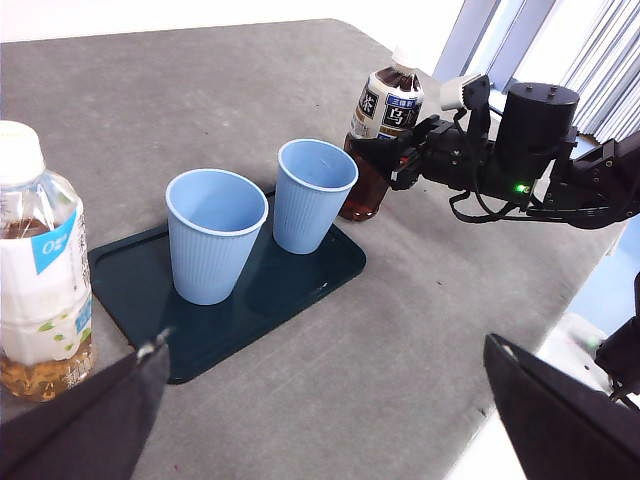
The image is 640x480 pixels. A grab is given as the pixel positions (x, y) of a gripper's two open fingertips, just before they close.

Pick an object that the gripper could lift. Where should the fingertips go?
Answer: [[163, 207], [255, 253]]

